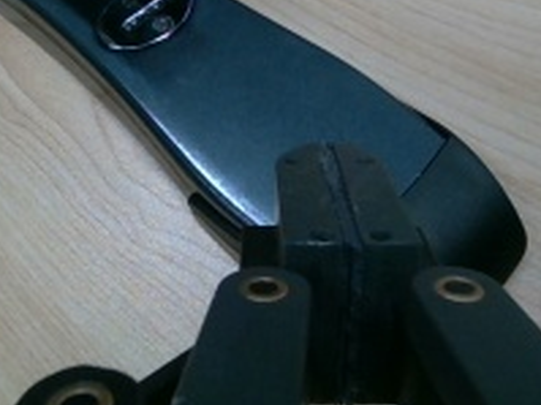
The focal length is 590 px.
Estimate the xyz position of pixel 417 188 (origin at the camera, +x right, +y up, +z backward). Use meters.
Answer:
(0.030, 0.003, -0.122)

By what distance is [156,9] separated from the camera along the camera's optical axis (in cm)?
15.4

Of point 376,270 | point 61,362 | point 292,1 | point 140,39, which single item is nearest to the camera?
point 376,270

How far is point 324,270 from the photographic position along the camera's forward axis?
71 millimetres

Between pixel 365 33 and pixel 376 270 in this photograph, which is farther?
pixel 365 33

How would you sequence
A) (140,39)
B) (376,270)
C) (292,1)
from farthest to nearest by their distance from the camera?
(292,1)
(140,39)
(376,270)

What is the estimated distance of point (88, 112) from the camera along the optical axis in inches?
6.30

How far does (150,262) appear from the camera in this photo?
0.137 m

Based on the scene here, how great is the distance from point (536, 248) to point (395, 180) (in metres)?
0.035

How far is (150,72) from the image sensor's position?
14.7 cm

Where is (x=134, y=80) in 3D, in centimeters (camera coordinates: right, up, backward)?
(-3.4, 3.1, -14.7)

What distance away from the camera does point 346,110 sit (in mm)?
134

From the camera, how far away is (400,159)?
125 millimetres

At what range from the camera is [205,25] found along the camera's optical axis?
15.1cm

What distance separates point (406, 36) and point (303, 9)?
3.1cm

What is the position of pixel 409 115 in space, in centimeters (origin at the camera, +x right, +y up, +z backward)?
(3.1, 1.9, -12.9)

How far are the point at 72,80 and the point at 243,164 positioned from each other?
0.067m

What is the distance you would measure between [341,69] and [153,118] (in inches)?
1.84

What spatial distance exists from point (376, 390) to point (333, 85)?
7.9 cm

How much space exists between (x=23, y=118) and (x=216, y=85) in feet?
0.193

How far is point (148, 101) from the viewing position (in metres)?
0.144

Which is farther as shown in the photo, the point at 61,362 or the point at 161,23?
the point at 161,23

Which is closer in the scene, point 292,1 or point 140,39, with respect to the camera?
point 140,39
